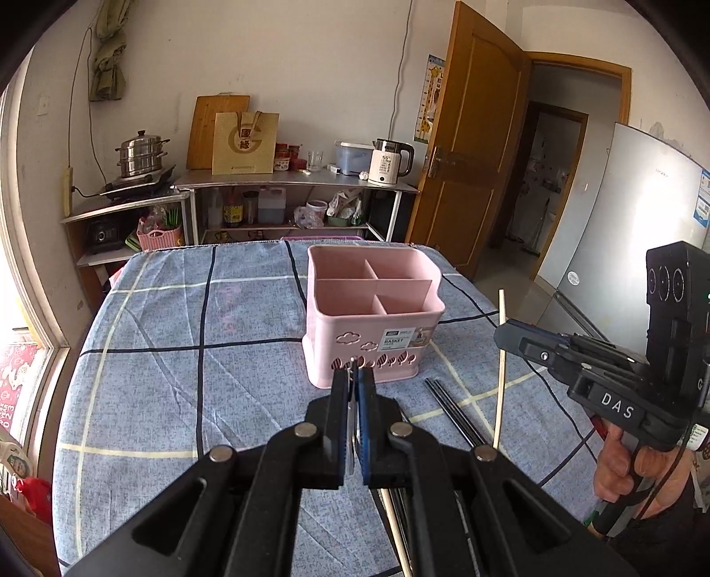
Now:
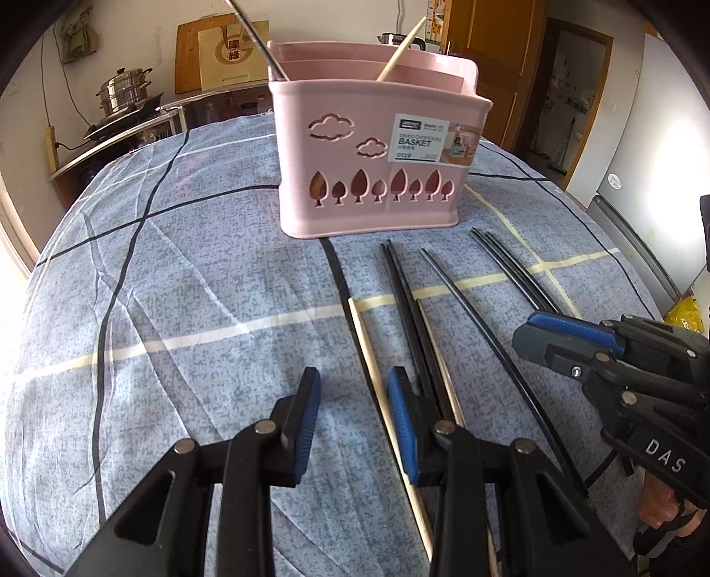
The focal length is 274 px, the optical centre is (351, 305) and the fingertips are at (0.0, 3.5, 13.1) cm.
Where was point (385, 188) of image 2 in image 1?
[373, 363]
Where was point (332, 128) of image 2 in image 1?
[348, 338]
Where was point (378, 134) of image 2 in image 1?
[373, 339]
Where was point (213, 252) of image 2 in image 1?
[269, 394]
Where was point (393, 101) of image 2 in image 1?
[384, 324]
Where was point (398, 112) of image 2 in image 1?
[386, 328]
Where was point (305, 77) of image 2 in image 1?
[336, 310]
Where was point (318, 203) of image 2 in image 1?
[335, 371]
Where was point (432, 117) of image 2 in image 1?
[405, 327]
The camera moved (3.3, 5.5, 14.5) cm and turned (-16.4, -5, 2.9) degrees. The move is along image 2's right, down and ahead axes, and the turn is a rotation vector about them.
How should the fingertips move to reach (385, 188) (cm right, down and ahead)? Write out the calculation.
In image 1: (373, 363)
Lens distortion: too large to triangulate
Depth ~ 17.7 cm
Right of the camera ~ 2.4 cm
Down from the camera ~ -8.1 cm
Offset = (right, down, depth) - fingertips = (2.4, -8.1, 17.7) - (0.0, 3.5, 13.1) = (2.4, -11.6, 4.6) cm
Between the fingers? no
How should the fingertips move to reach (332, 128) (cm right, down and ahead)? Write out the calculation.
In image 1: (348, 338)
Lens distortion: too large to triangulate
Depth ~ 13.3 cm
Right of the camera ~ -1.1 cm
Down from the camera ~ -10.2 cm
Offset = (right, down, depth) - fingertips = (-1.1, -10.2, 13.3) - (0.0, 3.5, 13.1) = (-1.1, -13.7, 0.2) cm
Between the fingers? no
